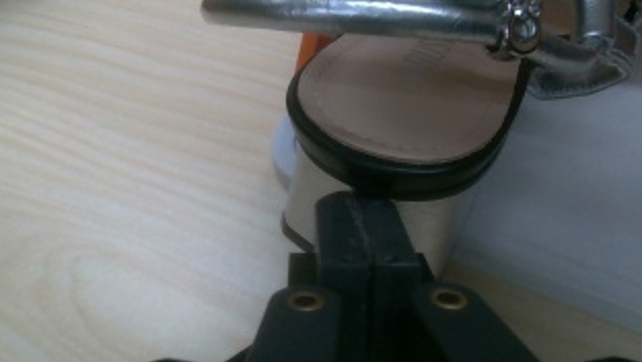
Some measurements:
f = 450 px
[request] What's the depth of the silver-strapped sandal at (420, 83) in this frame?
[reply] 117 mm from the camera.
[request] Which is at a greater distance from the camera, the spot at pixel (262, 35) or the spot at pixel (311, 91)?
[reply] It would be the spot at pixel (262, 35).
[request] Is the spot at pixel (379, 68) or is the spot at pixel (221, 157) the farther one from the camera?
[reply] I think the spot at pixel (221, 157).
